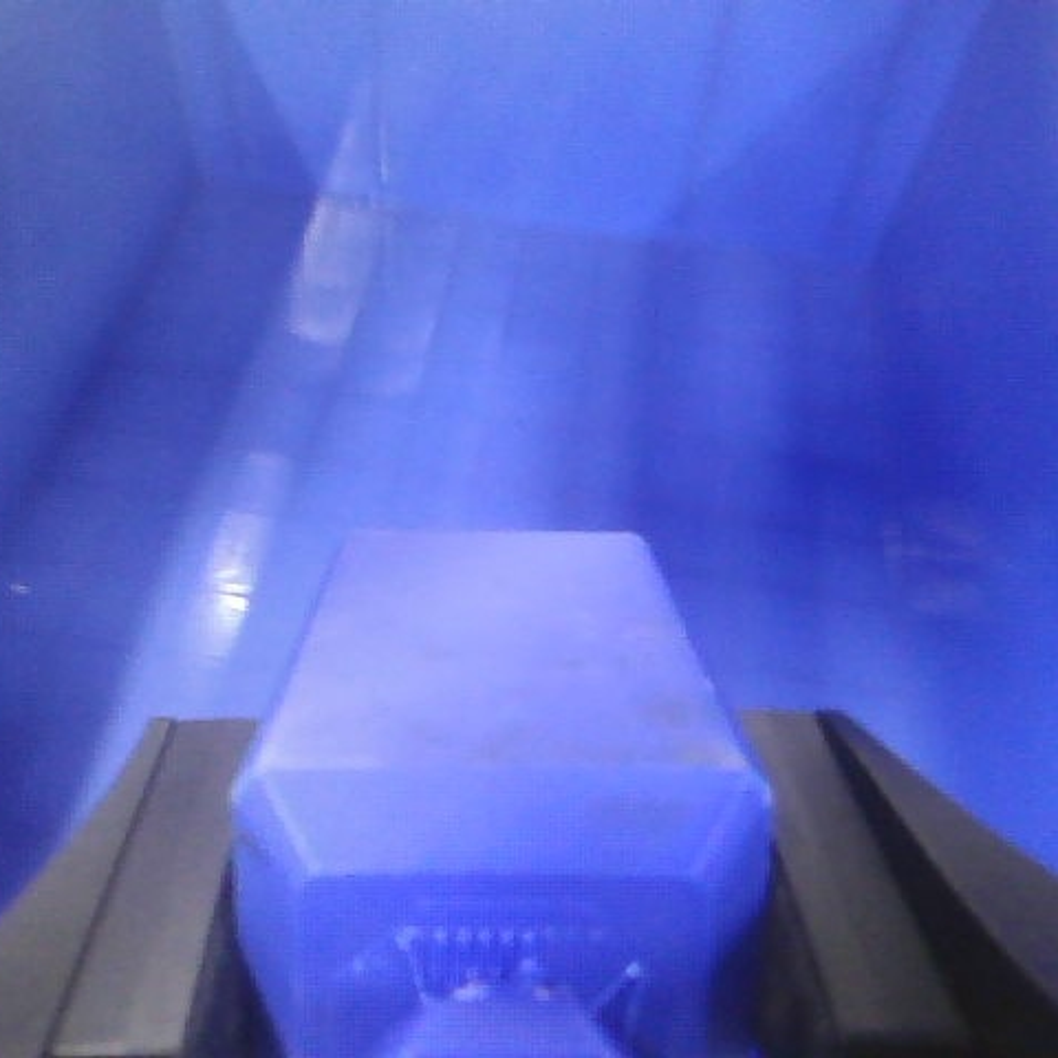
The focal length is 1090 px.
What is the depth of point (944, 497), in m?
0.38
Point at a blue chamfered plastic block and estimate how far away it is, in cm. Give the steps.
Position in the image: (503, 805)
Opposite edges: (234, 795), (768, 795)
Apparent size = 768 − 234 = 534 px
Actual size ≈ 4.0 cm
Depth = focal length × actual size ÷ apparent size = 1090 × 4.0 ÷ 534 = 8.2 cm
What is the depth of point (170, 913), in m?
0.08
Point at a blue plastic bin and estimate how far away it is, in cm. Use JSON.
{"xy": [812, 296], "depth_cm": 49.4}
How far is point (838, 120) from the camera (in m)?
0.46
